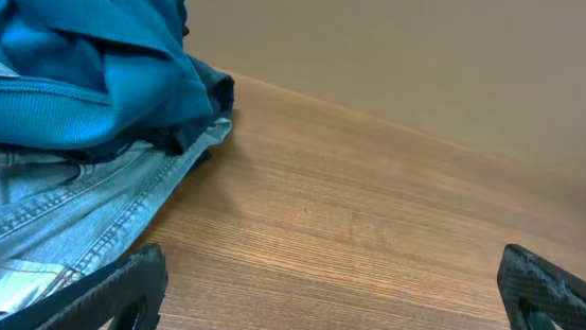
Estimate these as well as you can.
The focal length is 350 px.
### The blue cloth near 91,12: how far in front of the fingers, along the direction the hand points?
0.142 m

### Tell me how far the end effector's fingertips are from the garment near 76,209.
0.237 m

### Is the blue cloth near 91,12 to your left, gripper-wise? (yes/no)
Yes

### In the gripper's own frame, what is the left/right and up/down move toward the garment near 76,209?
0.184 m to the left, 0.080 m down

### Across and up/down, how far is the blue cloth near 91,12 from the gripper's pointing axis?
0.143 m to the left, 0.051 m up

